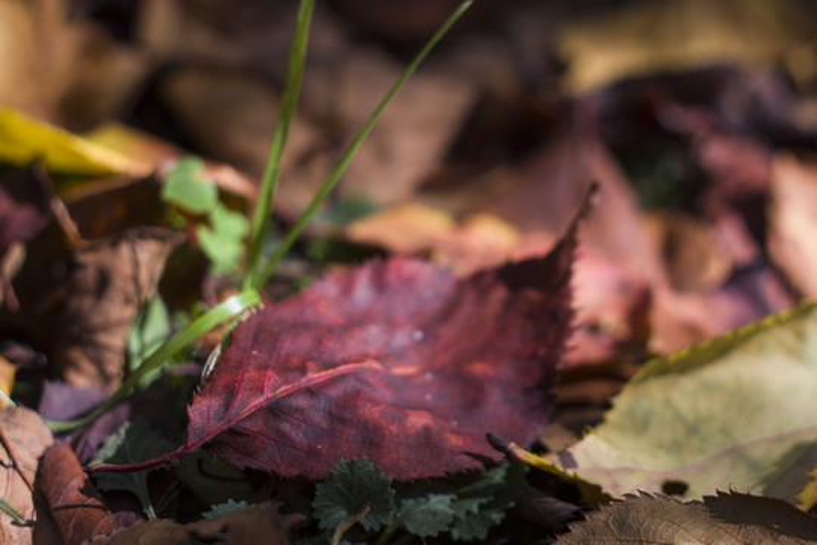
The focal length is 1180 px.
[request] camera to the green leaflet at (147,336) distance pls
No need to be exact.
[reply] Roughly 20 centimeters from the viewpoint.
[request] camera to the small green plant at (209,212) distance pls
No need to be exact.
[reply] Roughly 23 centimeters from the viewpoint.
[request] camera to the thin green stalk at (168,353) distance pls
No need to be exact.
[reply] Roughly 18 centimeters from the viewpoint.
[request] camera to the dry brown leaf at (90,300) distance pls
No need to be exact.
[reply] Roughly 21 centimeters from the viewpoint.
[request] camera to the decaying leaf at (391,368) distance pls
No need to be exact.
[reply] Roughly 19 centimeters from the viewpoint.
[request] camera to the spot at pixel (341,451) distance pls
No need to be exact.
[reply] Roughly 18 centimeters from the viewpoint.
